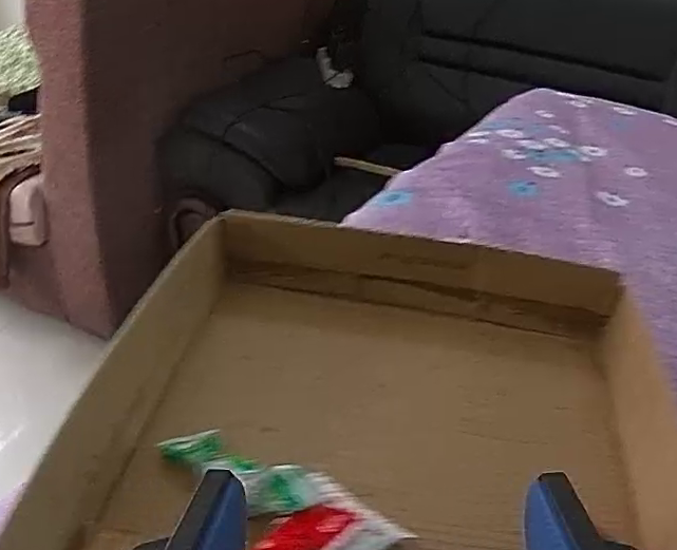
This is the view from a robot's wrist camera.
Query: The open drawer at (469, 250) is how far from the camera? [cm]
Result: I don't see any open drawer in this image.
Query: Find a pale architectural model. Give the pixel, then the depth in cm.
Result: I can't find the pale architectural model in this picture.
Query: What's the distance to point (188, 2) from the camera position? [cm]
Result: 126.3 centimetres.
